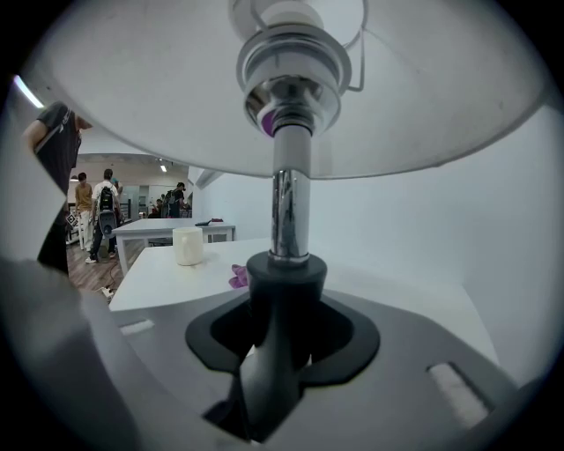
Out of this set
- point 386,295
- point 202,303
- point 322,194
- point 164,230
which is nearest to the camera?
point 202,303

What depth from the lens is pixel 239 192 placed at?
108.8 cm

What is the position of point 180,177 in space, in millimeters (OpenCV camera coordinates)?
(-3531, -1477, 3699)

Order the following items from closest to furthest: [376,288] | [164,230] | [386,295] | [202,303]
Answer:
[202,303] → [386,295] → [376,288] → [164,230]

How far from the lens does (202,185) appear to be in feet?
8.57

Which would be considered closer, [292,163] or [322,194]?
[292,163]

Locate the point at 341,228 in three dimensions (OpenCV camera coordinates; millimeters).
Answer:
(193, 25, 431)

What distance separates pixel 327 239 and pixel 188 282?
44.0 centimetres

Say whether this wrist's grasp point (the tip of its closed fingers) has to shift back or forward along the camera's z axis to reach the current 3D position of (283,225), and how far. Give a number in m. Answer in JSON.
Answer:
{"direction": "back", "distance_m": 0.038}

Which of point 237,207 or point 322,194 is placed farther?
point 237,207

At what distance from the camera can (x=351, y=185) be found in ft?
1.32

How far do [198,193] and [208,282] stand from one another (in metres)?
3.35

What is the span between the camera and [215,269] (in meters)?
0.30

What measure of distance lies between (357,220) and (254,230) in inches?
26.39

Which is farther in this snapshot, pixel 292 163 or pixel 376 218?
pixel 376 218

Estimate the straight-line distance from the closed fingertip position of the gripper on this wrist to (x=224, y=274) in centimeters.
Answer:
23.4

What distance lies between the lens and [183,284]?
0.21 meters

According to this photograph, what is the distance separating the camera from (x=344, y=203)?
424 mm

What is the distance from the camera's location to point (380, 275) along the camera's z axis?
30.4 centimetres

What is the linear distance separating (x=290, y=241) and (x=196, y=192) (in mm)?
3656

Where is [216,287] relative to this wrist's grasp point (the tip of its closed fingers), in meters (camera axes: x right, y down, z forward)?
(-0.127, 0.077, 0.121)

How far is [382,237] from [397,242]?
0.155 feet

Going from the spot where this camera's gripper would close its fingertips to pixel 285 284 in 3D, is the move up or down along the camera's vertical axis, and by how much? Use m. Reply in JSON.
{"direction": "up", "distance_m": 0.025}

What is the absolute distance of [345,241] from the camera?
0.42 meters

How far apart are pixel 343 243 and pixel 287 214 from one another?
41.7cm

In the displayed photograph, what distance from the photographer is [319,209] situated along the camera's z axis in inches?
19.74

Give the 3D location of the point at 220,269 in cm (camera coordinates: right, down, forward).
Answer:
(-16.2, 12.2, 30.7)
